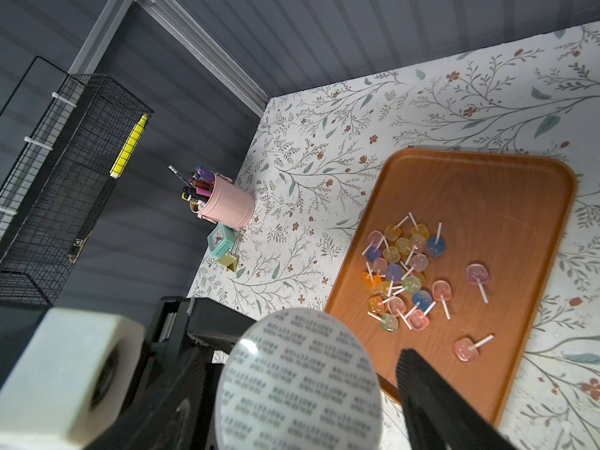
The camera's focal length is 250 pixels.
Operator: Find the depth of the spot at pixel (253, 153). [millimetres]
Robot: Looks like 703 mm.
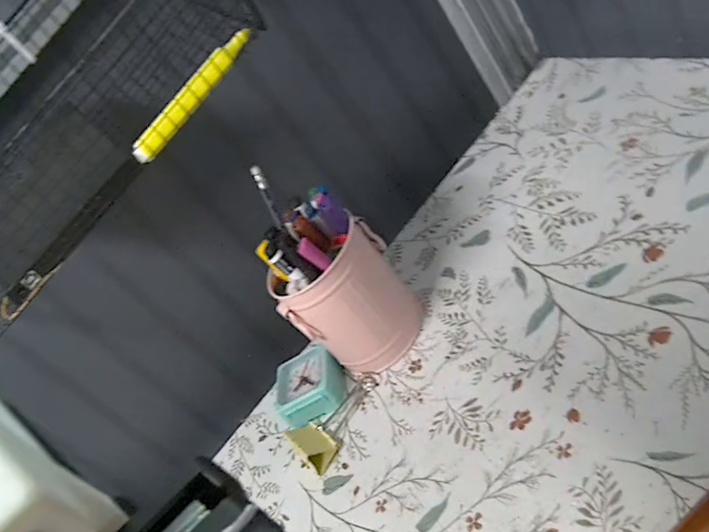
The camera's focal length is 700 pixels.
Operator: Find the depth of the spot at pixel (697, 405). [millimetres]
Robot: Looks like 432 mm.
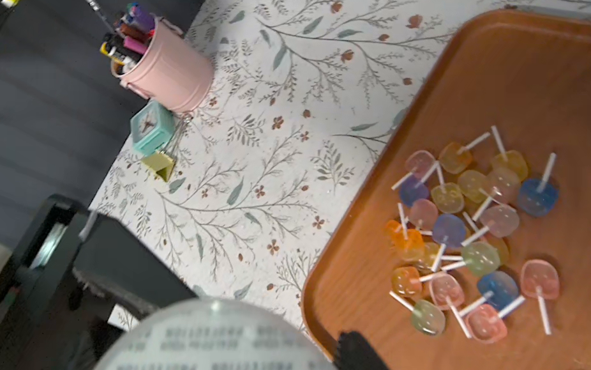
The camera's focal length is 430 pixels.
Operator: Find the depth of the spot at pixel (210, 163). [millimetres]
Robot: Looks like 545 mm.
